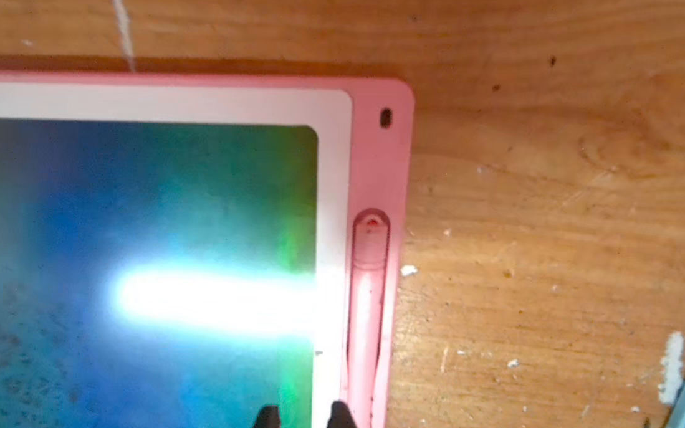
Question: I want to know how far the point at (358,243) is from the camera. Roughly is fine. Don't use digits.
Answer: five inches

Question: Which of these is closer to the viewer: the point at (210,415) or the point at (9,52)?
Answer: the point at (9,52)

Question: depth from camera for the point at (227,245)
Roughly is fine. Don't use digits.
Answer: five inches

Question: Tell me the distance between the point at (394,137) and the point at (480,134). Roughly is fine. Don't use digits.
Answer: one inch

Question: From this vantage point, how far off is the point at (480,134)? Roughly is fine. Don't use digits.
Answer: five inches

Question: How far into the scene is the point at (113,4), counting from the camera? Roughly is fine. Don't use digits.
Answer: four inches

Question: need distance the point at (358,243) to the point at (210,415)
Roughly is fine. Don't use digits.
Answer: three inches

